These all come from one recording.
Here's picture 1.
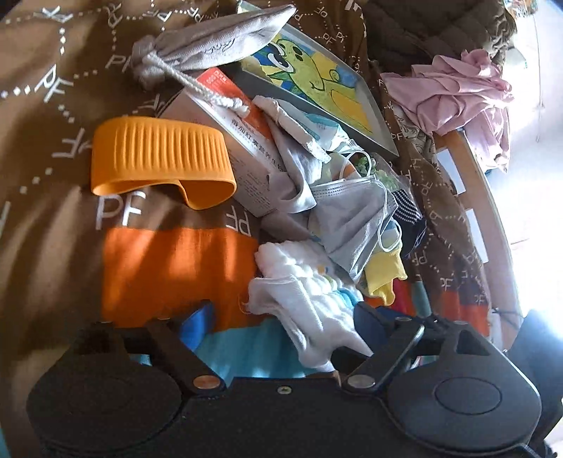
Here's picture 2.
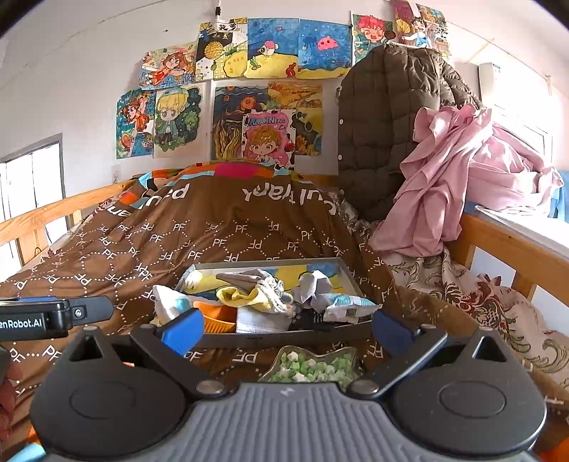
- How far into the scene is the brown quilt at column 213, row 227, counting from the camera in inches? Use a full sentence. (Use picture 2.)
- Looking through the camera, the brown quilt at column 213, row 227 is about 27.3 inches away.
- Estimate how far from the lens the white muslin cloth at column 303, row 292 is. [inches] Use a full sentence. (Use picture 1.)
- Measured from the camera, the white muslin cloth at column 303, row 292 is 6.6 inches away.
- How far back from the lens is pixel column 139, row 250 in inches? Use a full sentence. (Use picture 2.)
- Pixel column 139, row 250 appears at a camera distance of 23.5 inches.
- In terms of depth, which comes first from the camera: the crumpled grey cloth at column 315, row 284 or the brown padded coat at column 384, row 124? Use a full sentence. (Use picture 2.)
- Between the crumpled grey cloth at column 315, row 284 and the brown padded coat at column 384, row 124, the lens is nearest to the crumpled grey cloth.
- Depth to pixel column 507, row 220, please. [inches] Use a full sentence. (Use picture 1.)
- From where the picture was taken, pixel column 507, row 220 is about 80.8 inches away.
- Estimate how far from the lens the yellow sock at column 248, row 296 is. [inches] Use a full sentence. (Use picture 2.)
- Measured from the camera, the yellow sock at column 248, row 296 is 14.9 inches away.
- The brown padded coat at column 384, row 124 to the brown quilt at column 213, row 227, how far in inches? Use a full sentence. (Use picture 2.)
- The 3D distance between the brown padded coat at column 384, row 124 and the brown quilt at column 213, row 227 comes to 24.1 inches.
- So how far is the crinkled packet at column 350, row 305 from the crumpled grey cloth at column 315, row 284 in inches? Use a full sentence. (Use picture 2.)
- The estimated distance from the crumpled grey cloth at column 315, row 284 to the crinkled packet at column 350, row 305 is 3.2 inches.
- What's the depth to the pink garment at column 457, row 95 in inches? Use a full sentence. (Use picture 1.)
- The range from the camera to the pink garment at column 457, row 95 is 20.1 inches.
